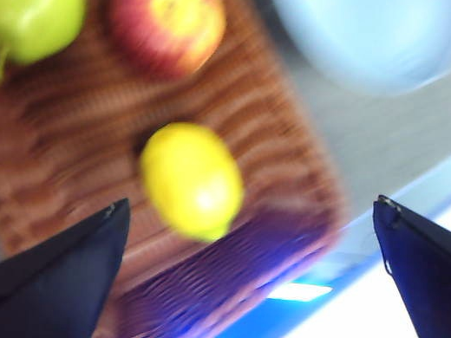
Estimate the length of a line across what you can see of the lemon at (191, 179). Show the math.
Actual size ≈ 7.8 cm
Opposite edges: (158, 130), (226, 231)
Size in the image = √((226 − 158)² + (231 − 130)²) = 122 px
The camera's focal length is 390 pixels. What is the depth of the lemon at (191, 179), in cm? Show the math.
Depth = focal length × actual size / size in the image = 390 × 7.8 / 122 = 24.9 cm
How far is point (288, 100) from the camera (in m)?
0.292
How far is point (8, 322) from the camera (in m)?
0.070
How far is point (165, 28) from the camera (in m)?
0.245
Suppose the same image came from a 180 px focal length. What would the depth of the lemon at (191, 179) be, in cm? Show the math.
Depth = focal length × actual size / size in the image = 180 × 7.8 / 122 = 11.5 cm
